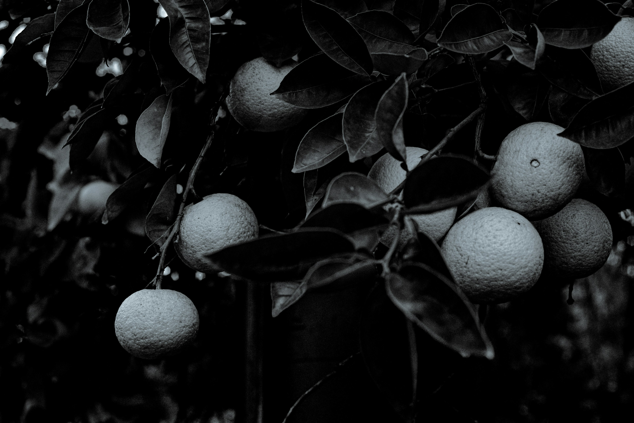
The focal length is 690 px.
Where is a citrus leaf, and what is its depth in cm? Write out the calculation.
Pixel: (281, 254)
Endpoints: (215, 266), (350, 241)
Size in the image = √((350 − 215)² + (266 − 241)²) = 137 px
Actual size ≈ 8.4 cm
Distance from the camera = focal length × actual size ÷ size in the image = 690 × 8.4 ÷ 137 = 42.3 cm
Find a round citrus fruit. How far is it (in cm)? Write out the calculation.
Pixel: (493, 255)
Endpoints: (442, 242), (541, 266)
Size in the image = √((541 − 442)² + (266 − 242)²) = 102 px
Actual size ≈ 7.5 cm
Distance from the camera = focal length × actual size ÷ size in the image = 690 × 7.5 ÷ 102 = 50.7 cm
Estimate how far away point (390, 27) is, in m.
0.556
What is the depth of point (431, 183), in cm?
44.0
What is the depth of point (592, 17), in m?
0.512
